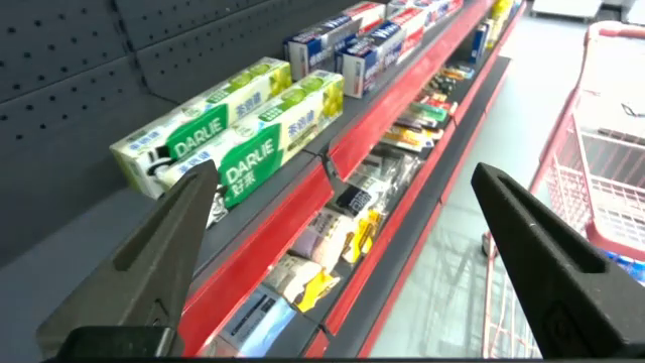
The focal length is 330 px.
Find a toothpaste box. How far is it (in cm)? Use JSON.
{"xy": [157, 145], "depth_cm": 29.9}
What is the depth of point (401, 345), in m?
1.117
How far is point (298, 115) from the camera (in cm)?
33.5
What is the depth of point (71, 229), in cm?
30.0
